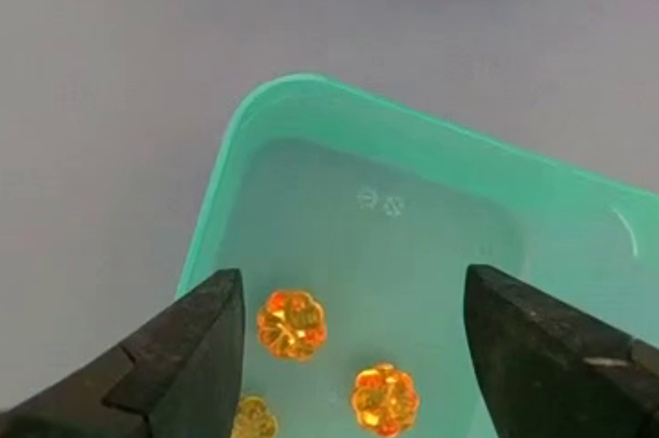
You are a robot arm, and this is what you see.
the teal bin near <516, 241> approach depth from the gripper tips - 99 mm
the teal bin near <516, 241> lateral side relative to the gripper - Right
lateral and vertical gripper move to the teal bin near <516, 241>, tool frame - 69 mm right, 31 mm down
